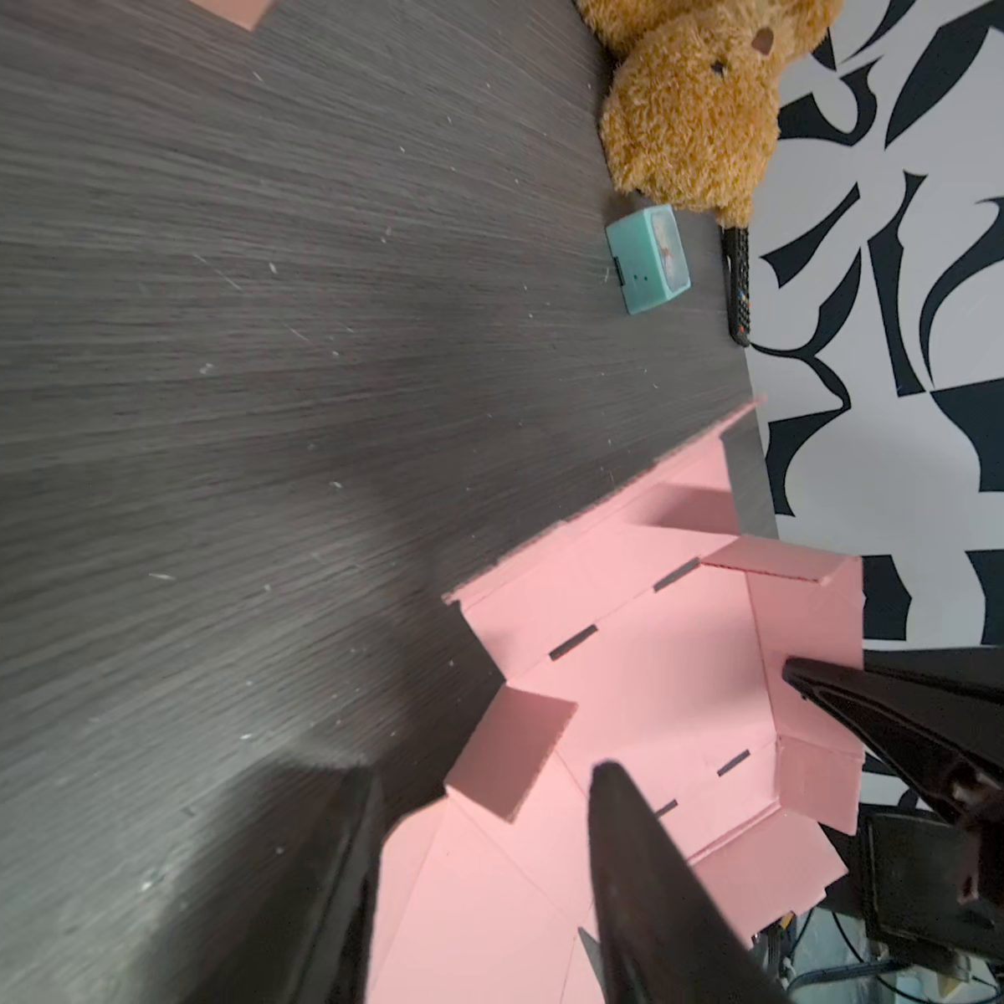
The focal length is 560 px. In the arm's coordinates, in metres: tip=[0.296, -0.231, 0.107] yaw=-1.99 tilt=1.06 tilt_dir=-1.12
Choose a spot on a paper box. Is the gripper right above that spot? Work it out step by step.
Paper box: pixel (641, 622)
Where the gripper would land: (215, 743)
Offset right in the image: about 0.129 m
Offset up in the image: about 0.031 m
Image right, in the arm's axes = (cos(yaw), sin(yaw)) = (cos(-1.99), sin(-1.99)) = (-0.407, -0.913)
Image up, in the arm's axes = (-sin(yaw), cos(yaw)) = (0.913, -0.407)
Move = offset right * image right + offset up * image up = 0.129 * (-0.407, -0.913) + 0.031 * (0.913, -0.407) = (-0.024, -0.130) m
New position = tip + move = (0.296, -0.231) + (-0.024, -0.130) = (0.272, -0.361) m
Length of the move = sqrt((-0.024)^2 + (-0.130)^2) = 0.132 m
Lined up (within 0.02 m)? 0.132 >= 0.02, so no
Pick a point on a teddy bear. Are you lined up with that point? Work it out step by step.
Teddy bear: pixel (691, 102)
Where the gripper would land: (215, 743)
Offset right in the image: about 0.245 m
Offset up in the image: about 0.350 m
Image right, in the arm's axes = (cos(yaw), sin(yaw)) = (cos(-1.99), sin(-1.99)) = (-0.407, -0.913)
Image up, in the arm's axes = (-sin(yaw), cos(yaw)) = (0.913, -0.407)
Move = offset right * image right + offset up * image up = 0.245 * (-0.407, -0.913) + 0.350 * (0.913, -0.407) = (0.220, -0.366) m
New position = tip + move = (0.296, -0.231) + (0.220, -0.366) = (0.516, -0.597) m
Length of the move = sqrt(0.220^2 + (-0.366)^2) = 0.427 m
Lined up (within 0.02 m)? 0.427 >= 0.02, so no
